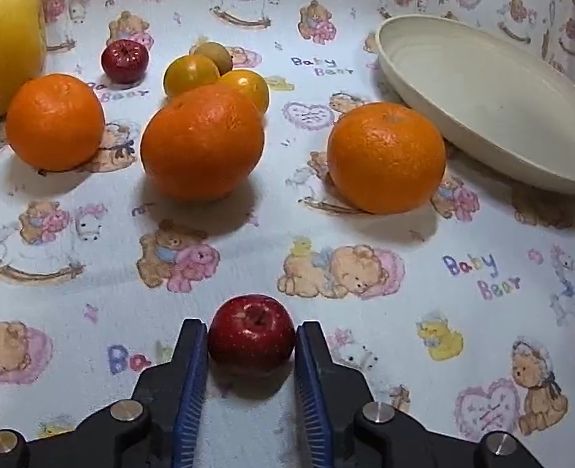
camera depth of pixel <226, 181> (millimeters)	150
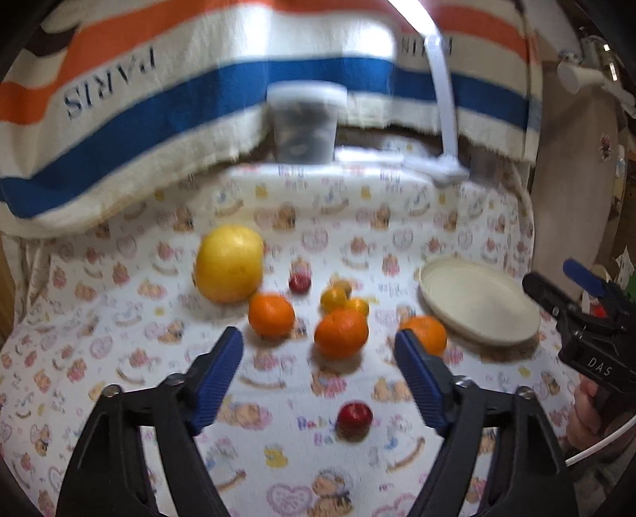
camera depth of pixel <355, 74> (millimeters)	259
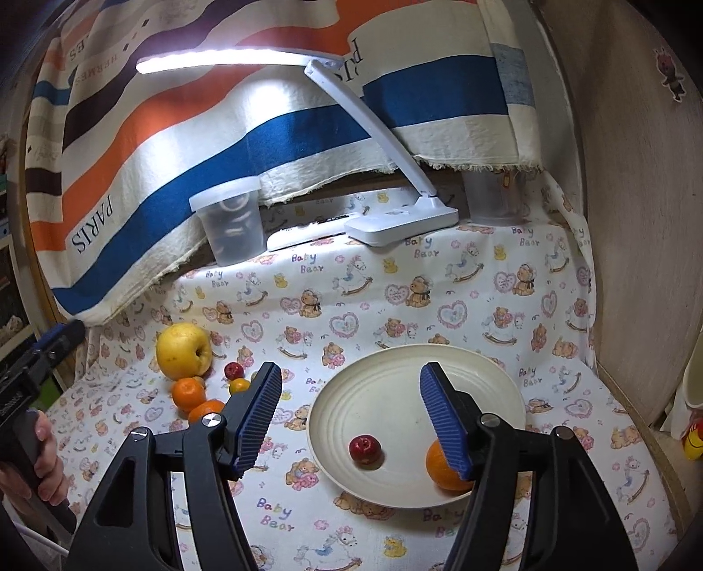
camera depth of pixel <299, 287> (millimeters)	322
